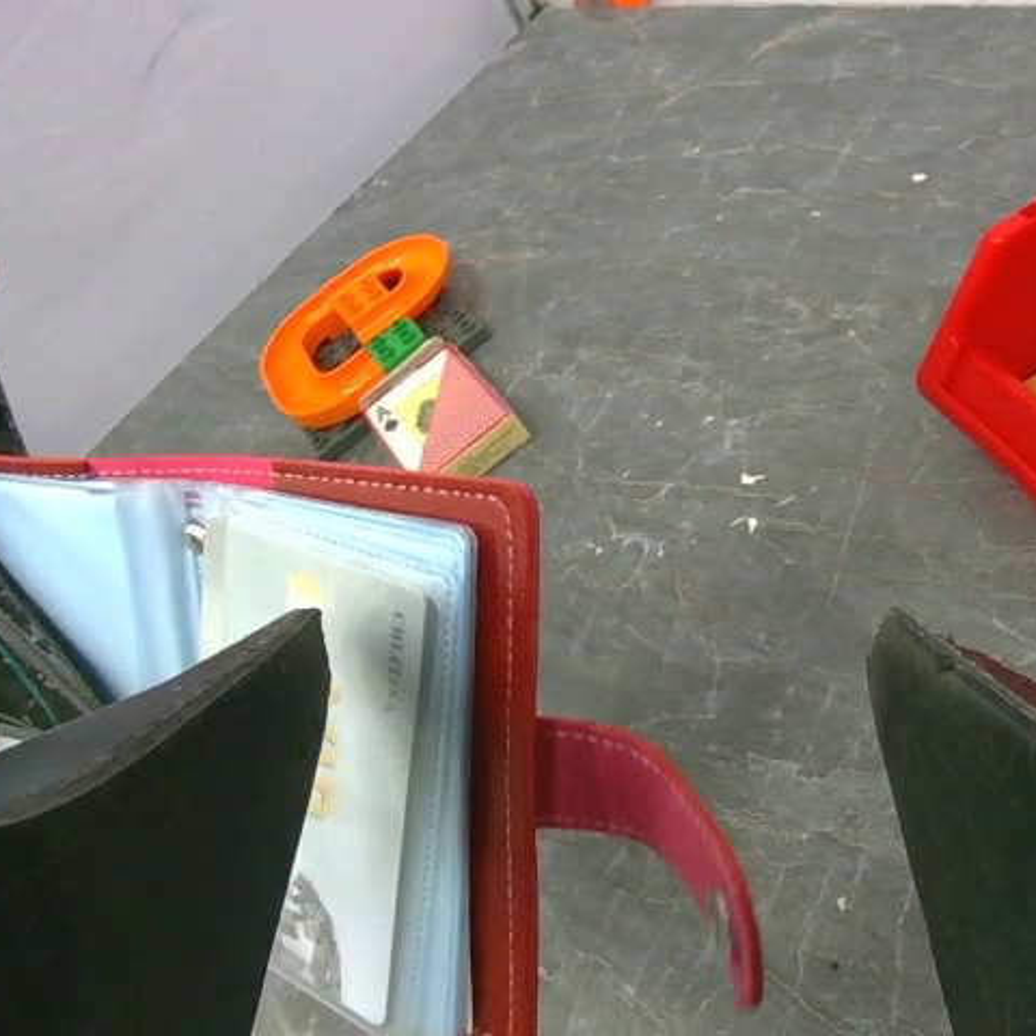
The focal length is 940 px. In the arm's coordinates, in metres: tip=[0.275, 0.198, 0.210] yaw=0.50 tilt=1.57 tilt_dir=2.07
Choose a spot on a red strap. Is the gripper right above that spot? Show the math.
Red strap: at (648, 808)
Going straight down, the gripper lands at: (845, 943)
Offset right in the picture ≈ 0.001 m
Offset up in the picture ≈ -0.022 m (measured in the arm's xy plane; from this camera angle, the point appears above the landing spot)
Picture right, in the arm's axes = (cos(yaw), sin(yaw)) = (cos(0.50), sin(0.50)) = (0.878, 0.479)
Picture up, in the arm's axes = (-sin(yaw), cos(yaw)) = (-0.479, 0.878)
Move = offset right · picture right + offset up · picture up = 0.001 · (0.878, 0.479) + (-0.022) · (-0.479, 0.878) = (0.011, -0.019) m
Target = tip + move = (0.275, 0.198) + (0.011, -0.019) = (0.286, 0.179) m
Length of the move = √(0.011² + (-0.019)²) = 0.022 m
Lined up (within 0.02 m)? 0.022 ≥ 0.02, so no
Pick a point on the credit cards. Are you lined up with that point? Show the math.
Credit cards: at (357, 799)
Going straight down, the gripper lands at: (845, 943)
Offset right in the picture ≈ -0.050 m
Offset up in the picture ≈ -0.017 m (measured in the arm's xy plane; from this camera angle, the point appears above the landing spot)
Picture right, in the arm's axes = (cos(yaw), sin(yaw)) = (cos(0.50), sin(0.50)) = (0.878, 0.479)
Picture up, in the arm's axes = (-sin(yaw), cos(yaw)) = (-0.479, 0.878)
Move = offset right · picture right + offset up · picture up = -0.050 · (0.878, 0.479) + (-0.017) · (-0.479, 0.878) = (-0.036, -0.039) m
Target = tip + move = (0.275, 0.198) + (-0.036, -0.039) = (0.239, 0.159) m
Length of the move = √((-0.036)² + (-0.039)²) = 0.053 m
Lined up (within 0.02 m)? 0.053 ≥ 0.02, so no
